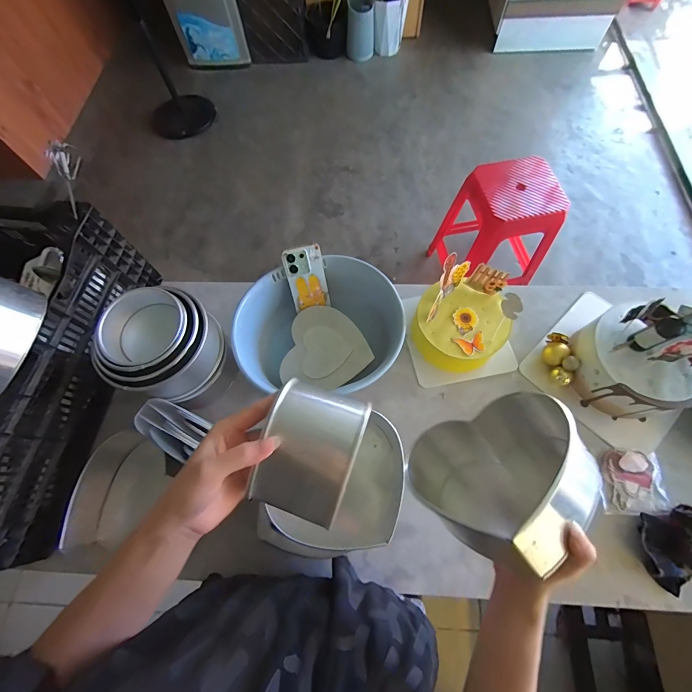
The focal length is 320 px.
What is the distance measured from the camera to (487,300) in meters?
0.636

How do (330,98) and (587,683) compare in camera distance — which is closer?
(587,683)

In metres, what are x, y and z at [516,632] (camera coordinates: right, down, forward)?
(0.160, 0.270, 0.304)

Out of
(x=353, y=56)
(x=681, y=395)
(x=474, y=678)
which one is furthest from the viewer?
(x=353, y=56)

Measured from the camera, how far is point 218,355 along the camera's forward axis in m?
0.594

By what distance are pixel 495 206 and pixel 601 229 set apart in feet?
2.935

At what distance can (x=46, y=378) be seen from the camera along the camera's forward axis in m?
0.564

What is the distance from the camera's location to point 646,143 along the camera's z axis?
70.30 inches

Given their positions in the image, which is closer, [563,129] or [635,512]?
[635,512]

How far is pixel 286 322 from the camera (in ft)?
2.360

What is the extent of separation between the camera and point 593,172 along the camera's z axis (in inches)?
68.64

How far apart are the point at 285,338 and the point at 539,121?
7.246 ft

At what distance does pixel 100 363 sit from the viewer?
1.693 ft

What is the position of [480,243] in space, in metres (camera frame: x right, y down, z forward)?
(0.483, -0.370, 1.165)

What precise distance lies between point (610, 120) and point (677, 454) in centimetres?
220.8

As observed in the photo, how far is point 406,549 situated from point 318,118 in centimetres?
249.3

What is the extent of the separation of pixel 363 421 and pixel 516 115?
2.463 metres

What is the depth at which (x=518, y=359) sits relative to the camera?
26.82 inches

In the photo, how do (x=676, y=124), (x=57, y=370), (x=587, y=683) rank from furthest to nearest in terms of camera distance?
(x=676, y=124) → (x=587, y=683) → (x=57, y=370)

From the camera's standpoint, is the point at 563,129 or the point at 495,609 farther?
the point at 563,129

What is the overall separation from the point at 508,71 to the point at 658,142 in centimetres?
100.2

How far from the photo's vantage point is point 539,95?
2.027 meters

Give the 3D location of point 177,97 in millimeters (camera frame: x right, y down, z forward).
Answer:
(-1049, -1546, 2015)
